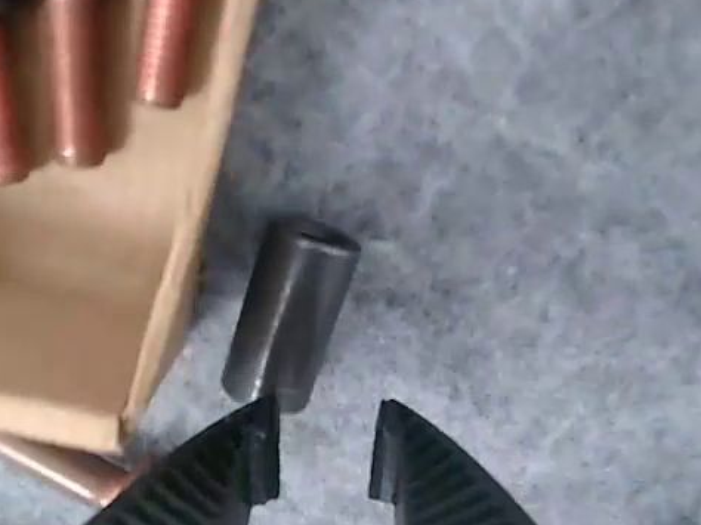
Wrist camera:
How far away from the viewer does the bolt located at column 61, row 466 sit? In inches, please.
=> 5.7 in
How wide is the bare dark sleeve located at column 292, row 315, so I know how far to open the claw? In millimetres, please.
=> 18 mm
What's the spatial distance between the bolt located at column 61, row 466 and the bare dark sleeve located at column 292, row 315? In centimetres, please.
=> 6.2 cm
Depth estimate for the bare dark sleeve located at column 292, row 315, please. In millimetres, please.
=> 128 mm
